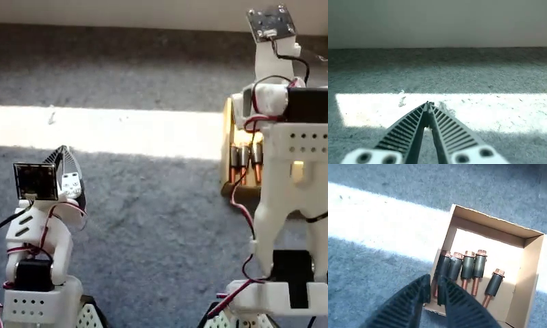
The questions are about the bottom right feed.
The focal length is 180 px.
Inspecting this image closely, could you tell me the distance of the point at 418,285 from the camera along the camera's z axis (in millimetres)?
112

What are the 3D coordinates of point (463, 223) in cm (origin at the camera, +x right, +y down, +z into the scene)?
(4.6, -4.0, 30.6)

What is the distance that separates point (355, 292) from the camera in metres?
0.286

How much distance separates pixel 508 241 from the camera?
30.7 cm

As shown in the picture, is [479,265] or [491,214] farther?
[491,214]

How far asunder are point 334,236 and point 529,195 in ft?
1.123

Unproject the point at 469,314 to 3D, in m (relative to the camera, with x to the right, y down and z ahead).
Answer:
(0.016, 0.034, 0.088)

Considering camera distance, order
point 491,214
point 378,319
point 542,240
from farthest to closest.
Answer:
point 491,214
point 542,240
point 378,319

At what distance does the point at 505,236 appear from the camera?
30.7 centimetres

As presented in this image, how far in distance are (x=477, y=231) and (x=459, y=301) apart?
22.1 centimetres

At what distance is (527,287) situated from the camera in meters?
0.264

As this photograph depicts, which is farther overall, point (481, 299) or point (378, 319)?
point (481, 299)

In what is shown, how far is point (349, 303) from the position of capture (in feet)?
0.931

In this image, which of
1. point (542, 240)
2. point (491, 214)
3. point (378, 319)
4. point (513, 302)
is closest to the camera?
point (378, 319)

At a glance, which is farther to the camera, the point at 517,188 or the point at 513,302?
the point at 517,188

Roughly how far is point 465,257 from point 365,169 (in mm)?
223

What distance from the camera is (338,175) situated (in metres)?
0.303

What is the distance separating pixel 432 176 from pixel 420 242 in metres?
0.119

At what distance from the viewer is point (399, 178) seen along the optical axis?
1.013ft

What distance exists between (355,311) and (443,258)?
15.9cm

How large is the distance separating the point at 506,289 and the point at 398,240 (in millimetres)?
201

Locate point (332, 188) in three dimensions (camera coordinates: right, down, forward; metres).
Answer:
(-0.172, -0.094, 0.301)

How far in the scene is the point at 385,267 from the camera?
0.960 ft
